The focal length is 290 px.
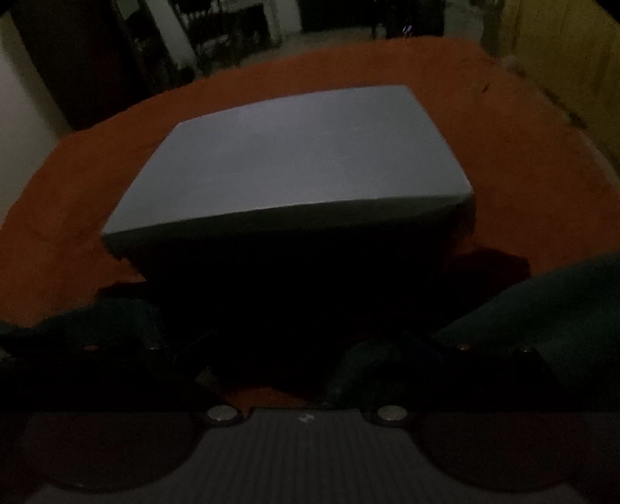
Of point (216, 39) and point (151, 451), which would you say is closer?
point (151, 451)

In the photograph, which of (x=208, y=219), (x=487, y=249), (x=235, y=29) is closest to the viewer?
(x=208, y=219)

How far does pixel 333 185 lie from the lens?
0.761ft

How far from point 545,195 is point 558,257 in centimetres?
12.7

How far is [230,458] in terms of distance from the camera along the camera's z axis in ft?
0.137

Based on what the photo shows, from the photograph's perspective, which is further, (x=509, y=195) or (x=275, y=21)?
(x=275, y=21)

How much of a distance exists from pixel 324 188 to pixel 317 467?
213 millimetres

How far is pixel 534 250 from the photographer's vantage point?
319 mm

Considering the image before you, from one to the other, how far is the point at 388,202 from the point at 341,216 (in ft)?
0.129

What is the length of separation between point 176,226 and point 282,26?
3.664m

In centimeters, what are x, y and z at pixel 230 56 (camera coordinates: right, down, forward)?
(-93.8, -229.7, 250.1)

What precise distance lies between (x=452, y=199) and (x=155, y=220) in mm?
267

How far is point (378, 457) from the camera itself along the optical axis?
0.141 feet

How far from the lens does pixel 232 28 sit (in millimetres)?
2219

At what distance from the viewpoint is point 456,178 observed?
0.215 metres

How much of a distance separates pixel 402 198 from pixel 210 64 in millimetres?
3381

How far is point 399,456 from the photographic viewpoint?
43 mm

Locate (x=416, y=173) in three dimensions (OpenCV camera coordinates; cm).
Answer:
(8.6, -7.6, 22.6)

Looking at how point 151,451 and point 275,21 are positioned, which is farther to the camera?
point 275,21

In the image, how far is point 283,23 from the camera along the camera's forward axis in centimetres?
254.9

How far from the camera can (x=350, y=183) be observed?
22.9 centimetres

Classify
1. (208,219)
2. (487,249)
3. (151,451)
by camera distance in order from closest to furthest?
(151,451) < (208,219) < (487,249)

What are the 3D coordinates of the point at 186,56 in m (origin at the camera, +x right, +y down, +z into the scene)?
(-1.465, -2.367, 2.422)
